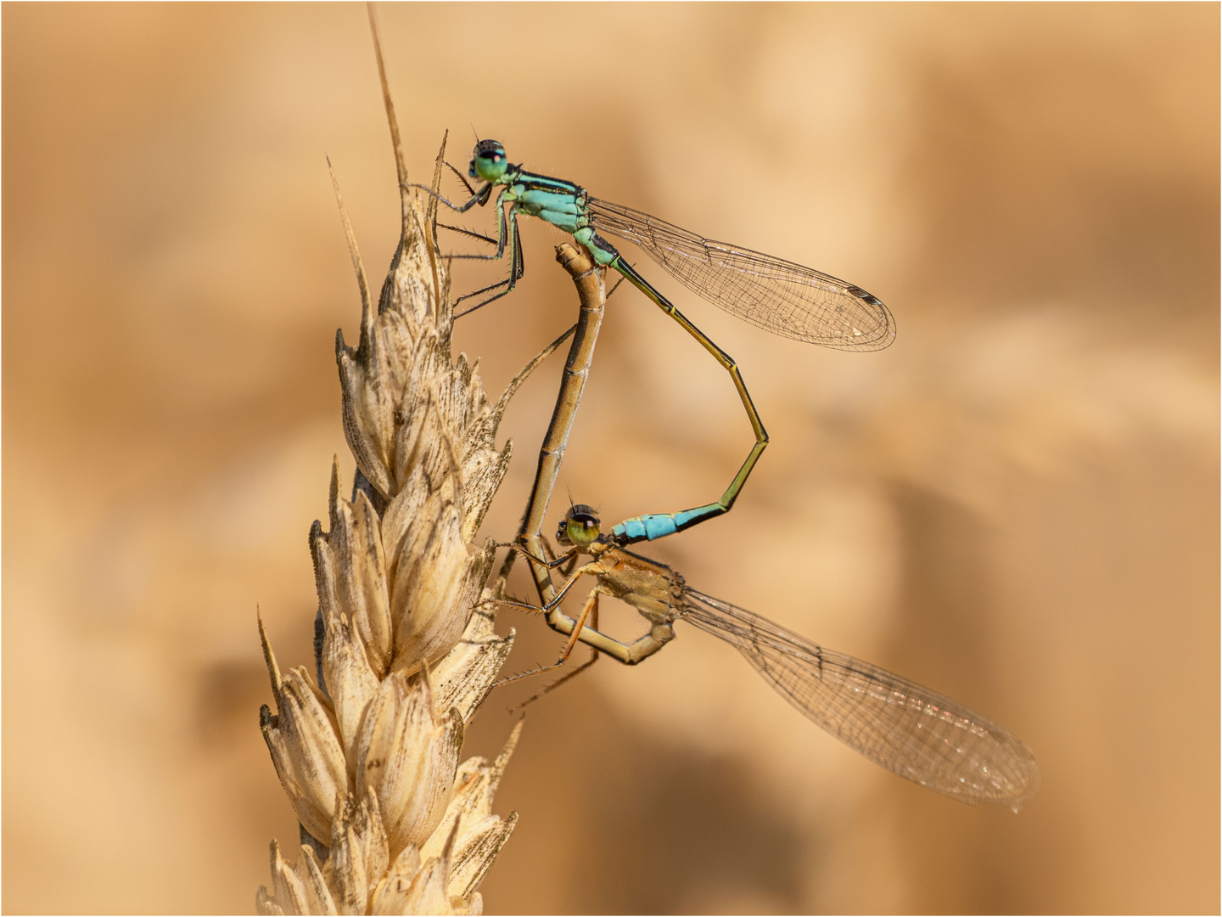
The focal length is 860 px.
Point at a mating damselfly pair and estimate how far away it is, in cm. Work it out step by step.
Position in the image: (660, 591)
Endpoints: (494, 141), (968, 801)
Size in pixels = √((968 − 494)² + (801 − 141)²) = 813 px
Real size ≈ 4.2 cm
Depth = focal length × real size / size in pixels = 860 × 4.2 / 813 = 4.4 cm
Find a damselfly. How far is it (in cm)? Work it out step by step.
Position in the image: (796, 674)
Endpoints: (539, 560), (1038, 788)
Size in pixels = √((1038 − 539)² + (788 − 560)²) = 549 px
Real size ≈ 2.9 cm
Depth = focal length × real size / size in pixels = 860 × 2.9 / 549 = 4.5 cm
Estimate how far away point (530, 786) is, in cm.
5.7
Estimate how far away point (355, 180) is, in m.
0.061
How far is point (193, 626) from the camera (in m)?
0.055
